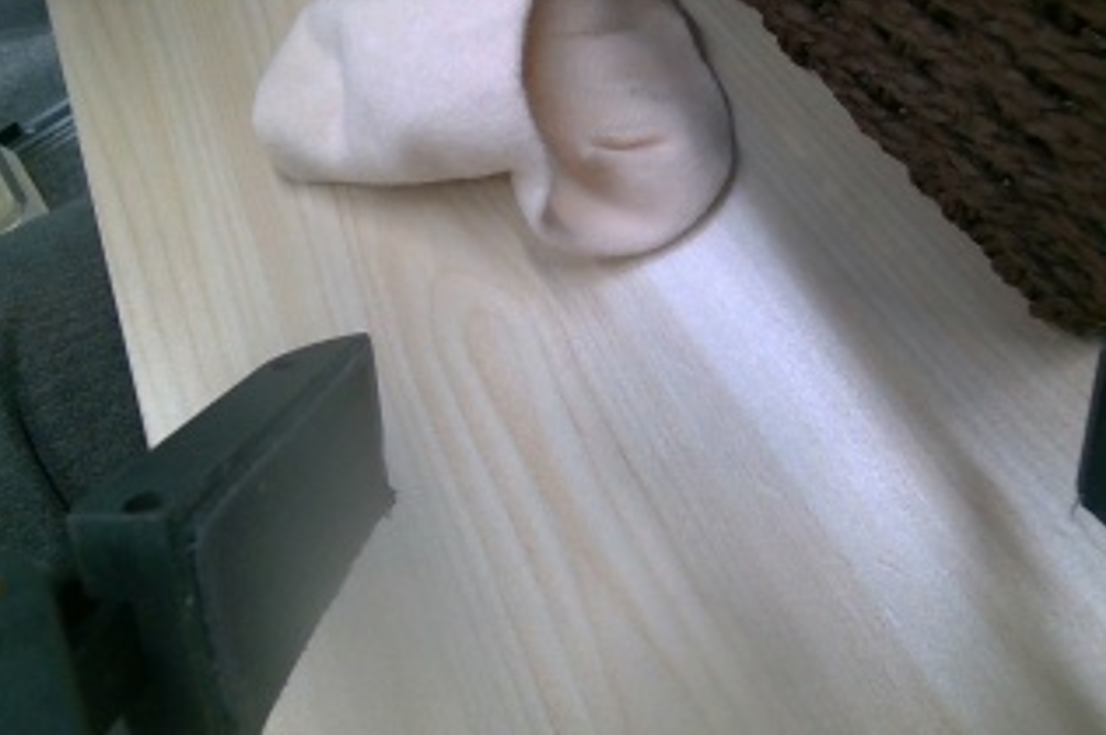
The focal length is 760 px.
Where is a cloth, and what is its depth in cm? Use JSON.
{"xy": [453, 75], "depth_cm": 14.9}
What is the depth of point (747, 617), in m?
0.127
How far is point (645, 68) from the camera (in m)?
0.180
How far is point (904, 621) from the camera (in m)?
0.122
